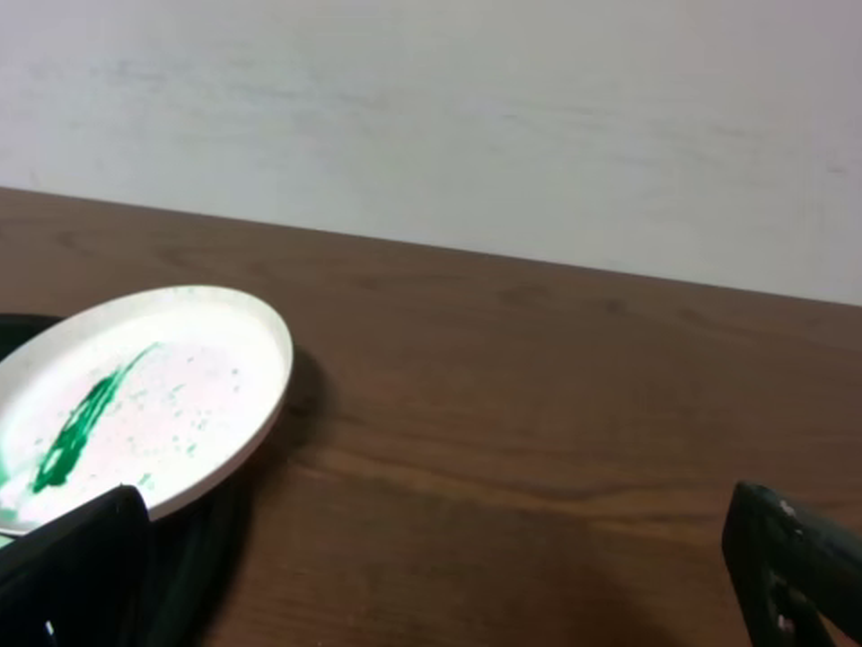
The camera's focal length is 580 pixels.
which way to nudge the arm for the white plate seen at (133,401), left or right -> Left, no doubt.
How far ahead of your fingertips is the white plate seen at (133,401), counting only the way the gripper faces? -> Close to 21.0 centimetres.
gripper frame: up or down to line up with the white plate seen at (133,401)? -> You'd move down.
